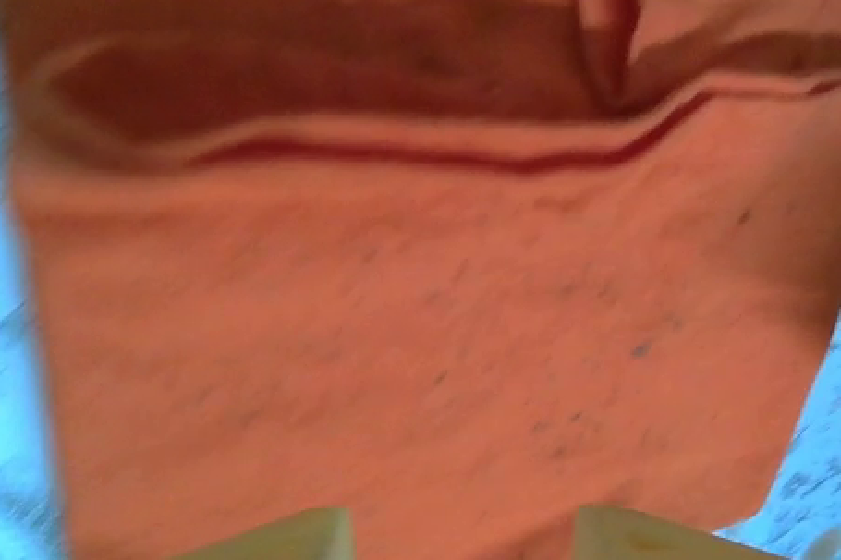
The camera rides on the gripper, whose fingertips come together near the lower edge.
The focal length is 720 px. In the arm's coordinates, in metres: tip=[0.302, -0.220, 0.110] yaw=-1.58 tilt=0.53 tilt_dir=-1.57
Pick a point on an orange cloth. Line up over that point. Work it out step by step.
Orange cloth: pixel (448, 152)
Spot straight below the gripper: (267, 288)
Offset right in the image ≈ 0.049 m
Offset up in the image ≈ 0.022 m
Image right, in the arm's axes = (cos(yaw), sin(yaw)) = (cos(-1.58), sin(-1.58)) = (-0.009, -1.000)
Image up, in the arm's axes = (-sin(yaw), cos(yaw)) = (1.000, -0.009)
Move = offset right × image right + offset up × image up = 0.049 × (-0.009, -1.000) + 0.022 × (1.000, -0.009) = (0.022, -0.049) m
New position = tip + move = (0.302, -0.220) + (0.022, -0.049) = (0.324, -0.269) m
Length of the move = √(0.022² + (-0.049)²) = 0.054 m
Lined up before the move (within 0.02 m)? 0.054 ≥ 0.02, so no
